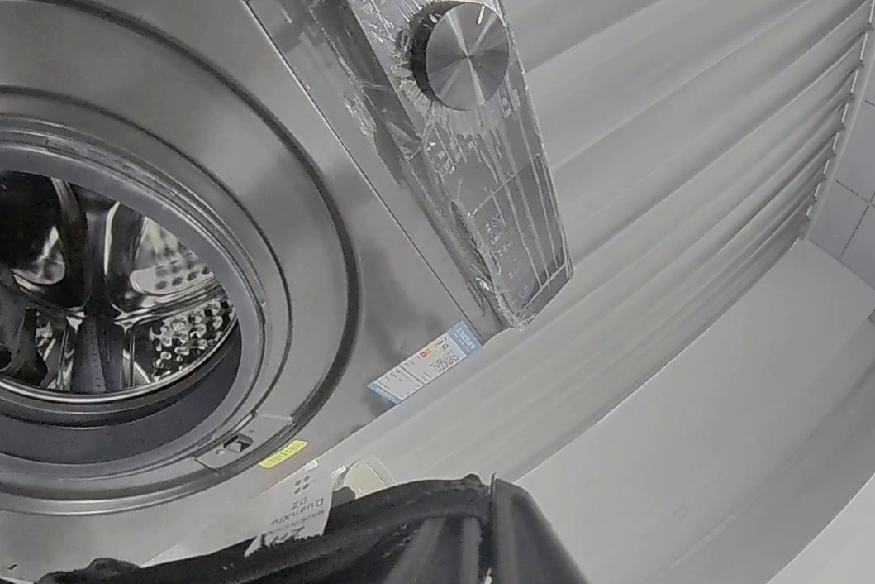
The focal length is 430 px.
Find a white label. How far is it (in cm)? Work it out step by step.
Pixel: (456, 345)
Opposite edges: (380, 396), (473, 333)
Size in the image = sqrt((473 - 380)**2 + (396 - 333)**2) = 112 px
Real size ~ 11.4 cm
Distance from the camera = focal length * real size / size in the image = 430 * 11.4 / 112 = 43.8 cm
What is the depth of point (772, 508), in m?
1.887
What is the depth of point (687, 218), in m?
1.403
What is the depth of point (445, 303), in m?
0.369
